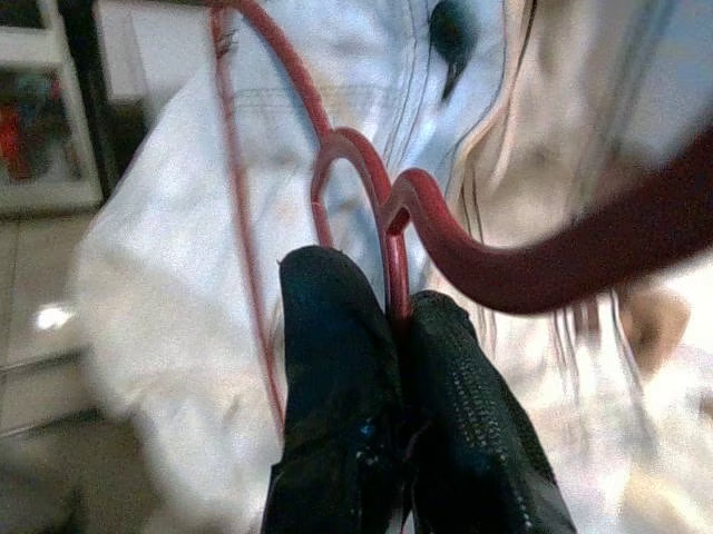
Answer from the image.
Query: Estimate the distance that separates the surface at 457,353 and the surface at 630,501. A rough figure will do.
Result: Around 23 cm.
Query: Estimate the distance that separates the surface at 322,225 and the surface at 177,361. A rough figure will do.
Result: Around 12 cm.
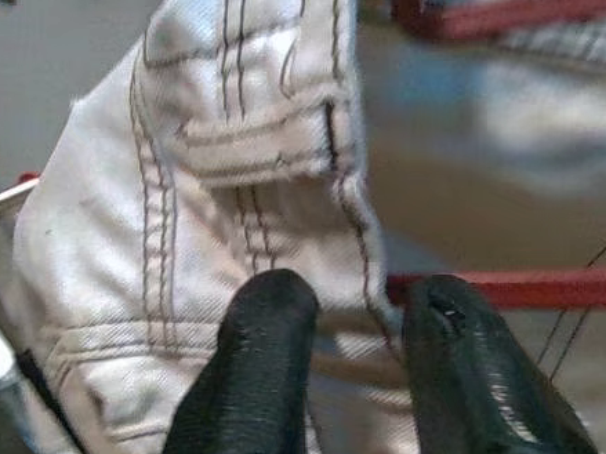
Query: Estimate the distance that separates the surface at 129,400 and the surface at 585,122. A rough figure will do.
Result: Around 12 cm.
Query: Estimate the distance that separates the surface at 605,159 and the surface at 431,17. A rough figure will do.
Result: Around 5 cm.
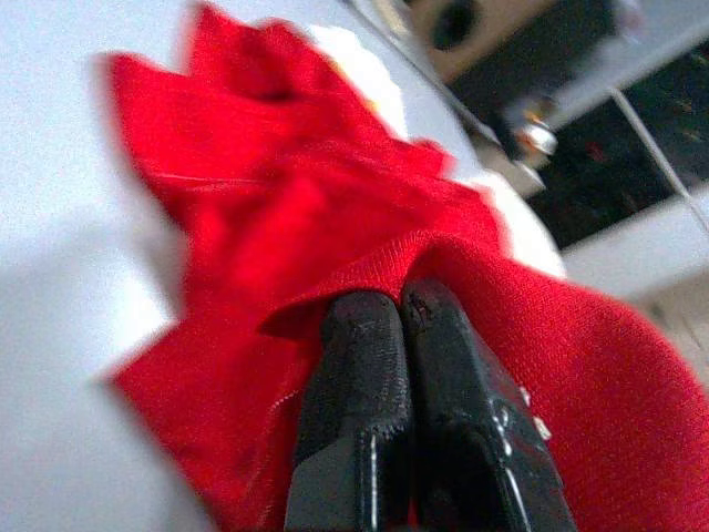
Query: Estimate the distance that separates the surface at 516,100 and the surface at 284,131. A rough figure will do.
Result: Around 86 cm.
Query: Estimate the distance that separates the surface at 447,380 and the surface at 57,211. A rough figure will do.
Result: Around 16 cm.
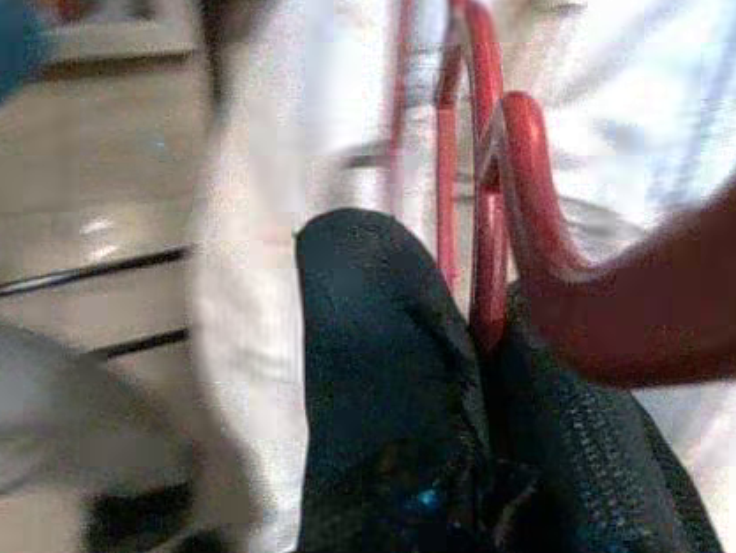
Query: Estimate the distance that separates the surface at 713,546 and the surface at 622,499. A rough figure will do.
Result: Around 1 cm.
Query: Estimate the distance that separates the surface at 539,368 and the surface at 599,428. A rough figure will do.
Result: Around 1 cm.
